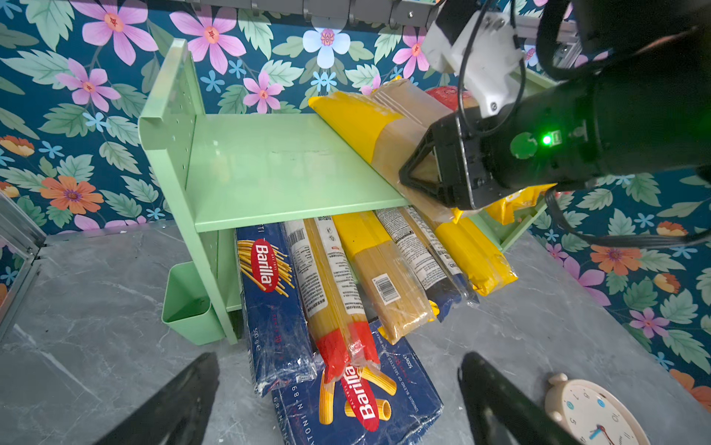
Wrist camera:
Sliding the small green cup at pixel (188, 304) straight sideways out of the frame, which way is the shorter trip, left or right?
1) left
2) right
1
Is the small green cup at pixel (188, 304) closer to the image's left edge than to its right edge?
1) no
2) yes
2
